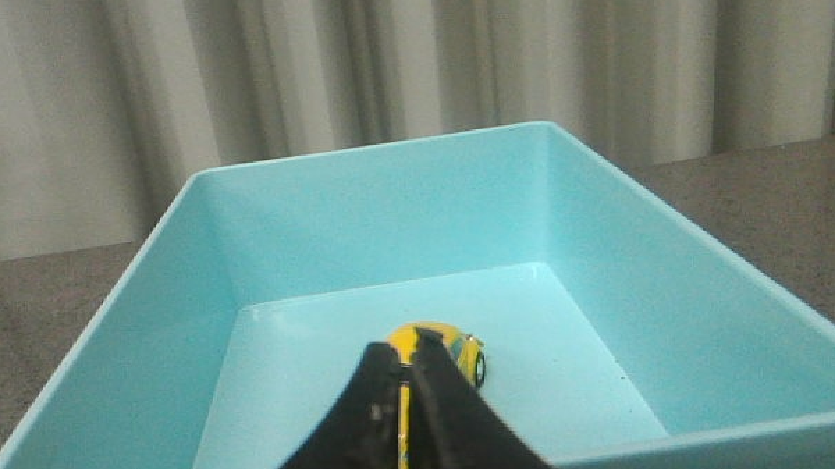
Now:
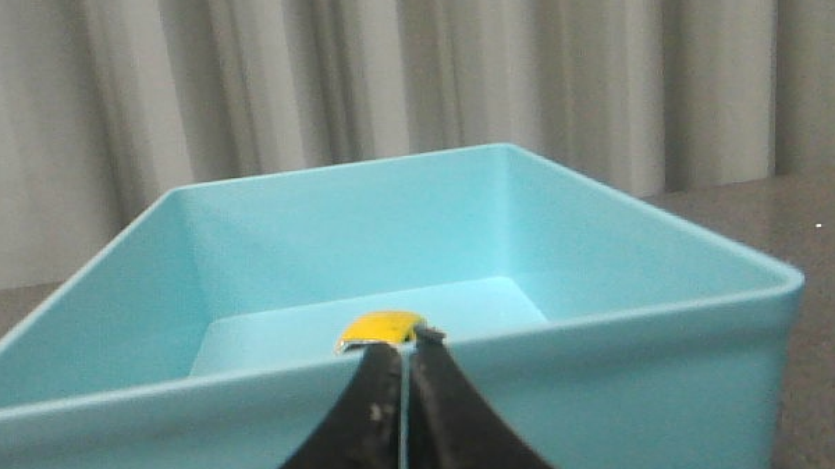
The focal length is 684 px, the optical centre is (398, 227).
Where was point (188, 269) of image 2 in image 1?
[216, 259]
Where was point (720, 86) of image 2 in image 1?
[775, 41]
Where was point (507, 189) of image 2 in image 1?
[548, 173]
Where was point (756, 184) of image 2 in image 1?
[809, 146]
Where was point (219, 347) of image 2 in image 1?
[249, 339]
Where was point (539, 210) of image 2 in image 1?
[585, 205]
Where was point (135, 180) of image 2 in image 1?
[157, 143]
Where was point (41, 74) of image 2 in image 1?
[55, 35]
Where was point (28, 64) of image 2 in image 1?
[42, 25]
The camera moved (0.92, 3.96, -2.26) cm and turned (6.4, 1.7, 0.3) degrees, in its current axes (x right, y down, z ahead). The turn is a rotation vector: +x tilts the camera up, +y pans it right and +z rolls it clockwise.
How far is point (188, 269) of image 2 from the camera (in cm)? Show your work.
Match in image 1: (216, 259)
Lens distortion: small
With the camera's turn undone = (216, 259) rotated by (-6.4, -1.7, -0.3) degrees = (192, 338)
Parallax in y = 338 − 269 = 69 px
Pixels from centre = 338 − 227 = 111 px
Depth = (focal length × move down − pixels from centre × move ahead) / parallax = (684 × 3.96 − 111 × (-2.26)) / 69 = (2708.64 − (-250.86)) / 69 = 2959.5 / 69 = 42.9 cm
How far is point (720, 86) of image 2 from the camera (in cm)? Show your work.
Match in image 1: (775, 41)
Lens distortion: small
With the camera's turn undone = (775, 41) rotated by (-6.4, -1.7, -0.3) degrees = (740, 121)
Parallax in y = 121 − 86 = 35 px
Pixels from centre = 121 − 227 = -106 px
Depth = (focal length × move down − pixels from centre × move ahead) / parallax = (684 × 3.96 − (-106) × (-2.26)) / 35 = (2708.64 − 239.56) / 35 = 2469.08 / 35 = 70.5 cm
